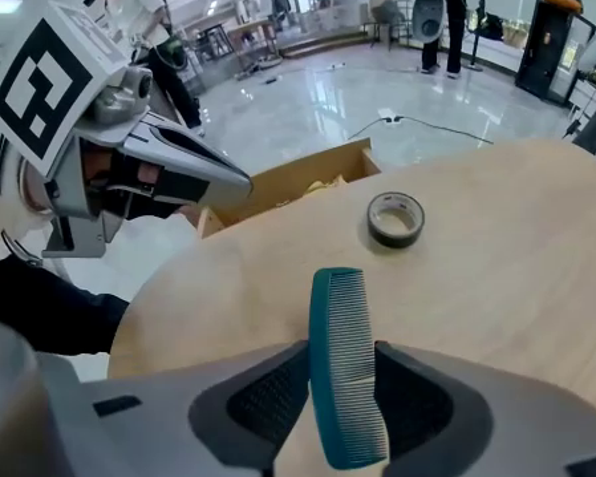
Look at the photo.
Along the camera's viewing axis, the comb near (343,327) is 4.1 inches out.
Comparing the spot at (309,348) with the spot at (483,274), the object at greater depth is the spot at (483,274).
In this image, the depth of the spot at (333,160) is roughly 14.5 inches.
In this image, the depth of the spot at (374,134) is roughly 38.8 inches.
